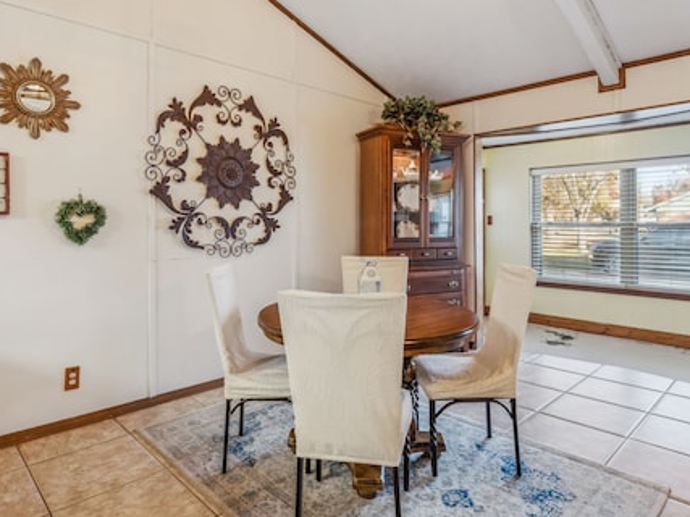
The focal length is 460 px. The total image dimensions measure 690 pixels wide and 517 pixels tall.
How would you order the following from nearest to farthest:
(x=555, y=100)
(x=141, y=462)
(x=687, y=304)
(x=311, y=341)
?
(x=311, y=341) < (x=141, y=462) < (x=555, y=100) < (x=687, y=304)

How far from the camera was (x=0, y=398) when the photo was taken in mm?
2397

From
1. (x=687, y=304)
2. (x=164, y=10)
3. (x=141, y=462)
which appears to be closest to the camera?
(x=141, y=462)

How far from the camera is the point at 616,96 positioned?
330 centimetres

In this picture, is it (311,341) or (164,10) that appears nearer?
(311,341)

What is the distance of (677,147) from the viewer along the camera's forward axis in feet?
14.3

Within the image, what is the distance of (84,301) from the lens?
8.61 feet

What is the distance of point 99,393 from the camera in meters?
2.73

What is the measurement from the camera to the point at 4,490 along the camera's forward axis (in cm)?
206

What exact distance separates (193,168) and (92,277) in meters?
0.91

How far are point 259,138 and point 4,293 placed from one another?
183cm

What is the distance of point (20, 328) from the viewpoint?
242 centimetres

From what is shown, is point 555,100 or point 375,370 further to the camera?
point 555,100

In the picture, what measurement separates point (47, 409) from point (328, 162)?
2551 mm

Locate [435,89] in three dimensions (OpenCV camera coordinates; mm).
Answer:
(807, -1526, 4059)

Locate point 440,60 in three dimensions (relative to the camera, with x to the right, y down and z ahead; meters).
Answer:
(0.77, -1.61, 3.65)

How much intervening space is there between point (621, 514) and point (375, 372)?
1.25m

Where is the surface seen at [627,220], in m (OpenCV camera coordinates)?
(2.88, -0.40, 4.78)

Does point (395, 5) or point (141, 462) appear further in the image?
point (395, 5)

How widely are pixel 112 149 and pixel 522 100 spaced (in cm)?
314

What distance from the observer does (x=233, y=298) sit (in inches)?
98.4

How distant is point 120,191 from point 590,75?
3.39 meters

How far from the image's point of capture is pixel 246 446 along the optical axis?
247 cm
